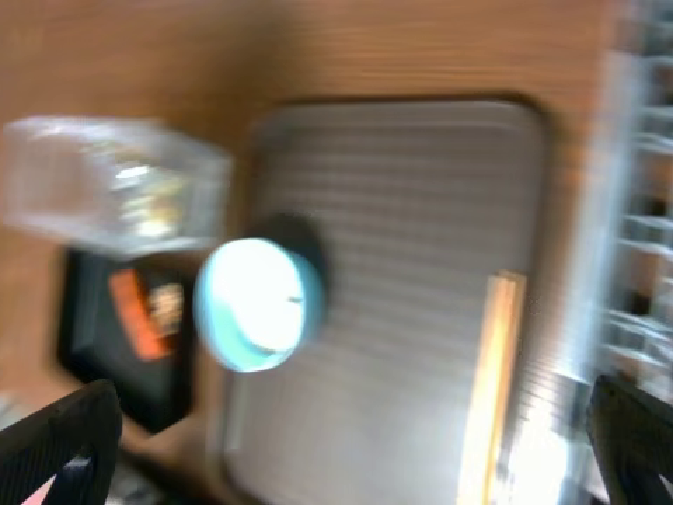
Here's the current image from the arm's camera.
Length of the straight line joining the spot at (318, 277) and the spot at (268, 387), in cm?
13.1
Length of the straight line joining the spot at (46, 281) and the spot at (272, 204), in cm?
50.3
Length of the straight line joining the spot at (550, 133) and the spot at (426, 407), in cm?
23.0
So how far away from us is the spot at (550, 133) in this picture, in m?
0.317
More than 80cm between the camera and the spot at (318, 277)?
Nope
